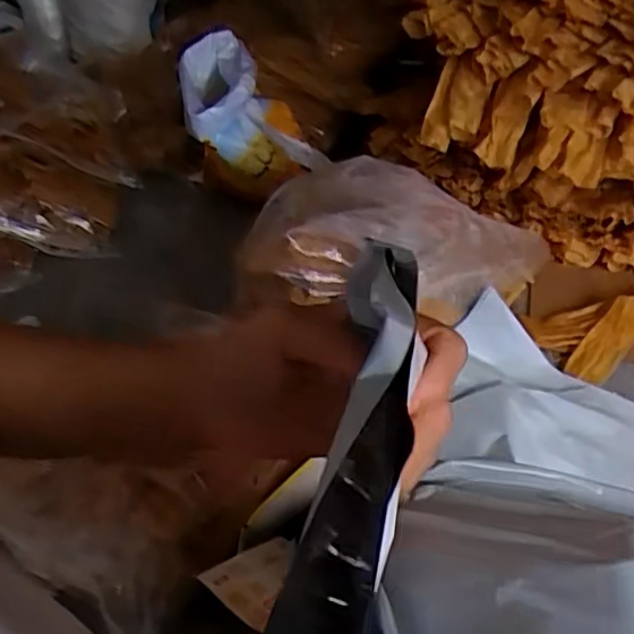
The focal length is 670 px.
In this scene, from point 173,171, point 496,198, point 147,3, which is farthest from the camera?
point 147,3

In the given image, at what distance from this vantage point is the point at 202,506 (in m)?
0.764

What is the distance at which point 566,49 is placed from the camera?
3.629 ft

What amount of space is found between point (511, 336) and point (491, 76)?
0.449 meters

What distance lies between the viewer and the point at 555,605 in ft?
0.658

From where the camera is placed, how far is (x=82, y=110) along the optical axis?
1518 millimetres

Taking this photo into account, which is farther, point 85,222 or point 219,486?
point 85,222

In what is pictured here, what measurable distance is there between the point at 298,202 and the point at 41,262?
0.634 metres

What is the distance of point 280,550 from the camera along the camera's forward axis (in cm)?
85.2

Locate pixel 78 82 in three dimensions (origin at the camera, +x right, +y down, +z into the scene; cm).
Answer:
(-61.2, -60.4, 173.4)

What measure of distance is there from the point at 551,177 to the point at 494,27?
302 mm

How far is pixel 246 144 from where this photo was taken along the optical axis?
4.580ft

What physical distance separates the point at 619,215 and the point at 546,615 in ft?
3.879

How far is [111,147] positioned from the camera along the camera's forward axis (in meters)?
1.550

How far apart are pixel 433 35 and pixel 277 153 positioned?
41.0 cm

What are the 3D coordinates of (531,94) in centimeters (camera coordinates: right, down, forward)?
(34.1, -35.4, 107.3)

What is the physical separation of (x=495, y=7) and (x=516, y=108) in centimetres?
17.2

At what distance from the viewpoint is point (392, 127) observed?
1449 mm

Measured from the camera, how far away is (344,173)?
3.898 ft

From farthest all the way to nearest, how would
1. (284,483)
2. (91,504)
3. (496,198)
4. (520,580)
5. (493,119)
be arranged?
(496,198) → (493,119) → (284,483) → (91,504) → (520,580)

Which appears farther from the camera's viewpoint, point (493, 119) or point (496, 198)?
point (496, 198)

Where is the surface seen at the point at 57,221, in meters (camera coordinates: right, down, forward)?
(-0.555, -0.205, 1.443)

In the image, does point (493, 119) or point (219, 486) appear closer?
point (219, 486)
